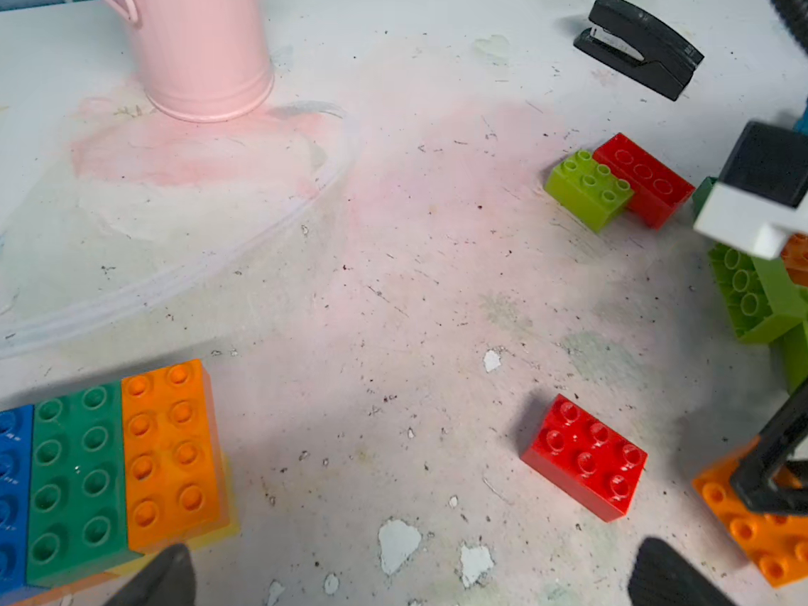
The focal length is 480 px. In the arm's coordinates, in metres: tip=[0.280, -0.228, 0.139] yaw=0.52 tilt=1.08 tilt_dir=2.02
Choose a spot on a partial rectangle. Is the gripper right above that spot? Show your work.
Partial rectangle: at (73, 467)
Spot straight below the gripper: (373, 591)
Offset right in the image ≈ -0.119 m
Offset up in the image ≈ 0.036 m
Image right, in the arm's axes = (cos(yaw), sin(yaw)) = (cos(0.52), sin(0.52)) = (0.868, 0.497)
Image up, in the arm's axes = (-sin(yaw), cos(yaw)) = (-0.497, 0.868)
Move = offset right × image right + offset up × image up = -0.119 × (0.868, 0.497) + 0.036 × (-0.497, 0.868) = (-0.121, -0.028) m
Target = tip + move = (0.280, -0.228) + (-0.121, -0.028) = (0.159, -0.256) m
Distance to move = √((-0.121)² + (-0.028)²) = 0.124 m
Lined up (within 0.02 m)? 0.124 ≥ 0.02, so no
